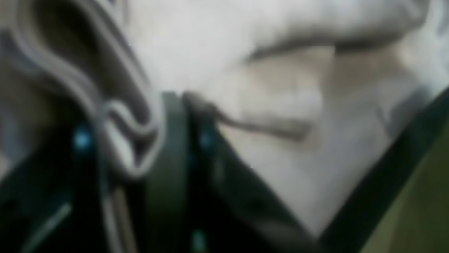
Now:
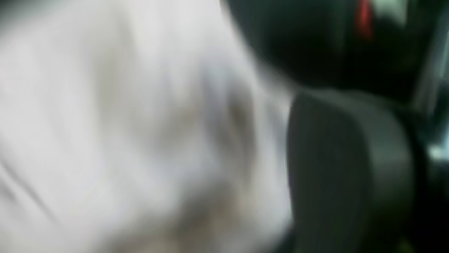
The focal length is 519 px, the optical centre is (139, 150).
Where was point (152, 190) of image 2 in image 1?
[310, 0]
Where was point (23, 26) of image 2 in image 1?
out of view
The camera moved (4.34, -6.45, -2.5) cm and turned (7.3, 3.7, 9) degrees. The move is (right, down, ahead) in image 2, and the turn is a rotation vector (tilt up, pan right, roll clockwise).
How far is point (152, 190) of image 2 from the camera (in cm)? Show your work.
In image 1: (310, 0)
Lens distortion: small
Corrected for the turn = (310, 0) rotated by (-7.3, -3.7, -9) degrees = (250, 50)
Parallax in y = 50 - 190 = -140 px
Pixels from centre = 50 - 150 = -100 px
Depth = (focal length * move down - pixels from centre * move ahead) / parallax = (519 * (-6.45) - (-100) * (-2.5)) / (-140) = (-3347.55 - 250) / (-140) = -3597.55 / (-140) = 25.7 cm
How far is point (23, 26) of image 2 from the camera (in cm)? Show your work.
In image 1: out of view, so can't triangulate
Estimated depth ≈ 23.5 cm
